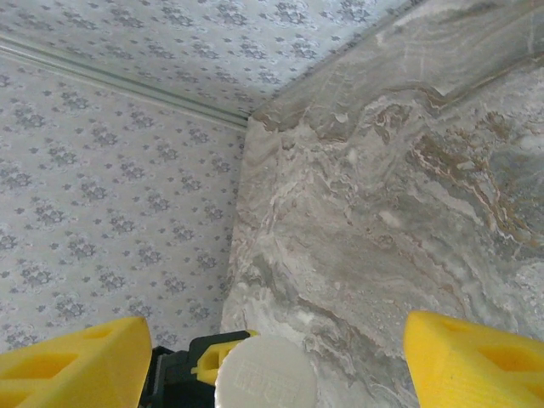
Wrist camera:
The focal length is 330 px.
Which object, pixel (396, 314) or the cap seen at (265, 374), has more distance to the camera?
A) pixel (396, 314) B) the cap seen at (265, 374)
A
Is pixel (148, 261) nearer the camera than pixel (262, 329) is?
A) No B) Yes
A
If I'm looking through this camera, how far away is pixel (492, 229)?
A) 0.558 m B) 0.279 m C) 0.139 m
B
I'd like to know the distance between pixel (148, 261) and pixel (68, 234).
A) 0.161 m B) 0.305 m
A
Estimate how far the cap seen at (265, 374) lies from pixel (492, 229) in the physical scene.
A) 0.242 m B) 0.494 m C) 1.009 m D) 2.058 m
A
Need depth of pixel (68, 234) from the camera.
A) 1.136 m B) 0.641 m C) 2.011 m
B
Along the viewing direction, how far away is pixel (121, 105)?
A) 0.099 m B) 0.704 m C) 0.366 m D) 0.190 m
B
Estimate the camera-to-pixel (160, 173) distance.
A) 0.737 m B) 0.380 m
A
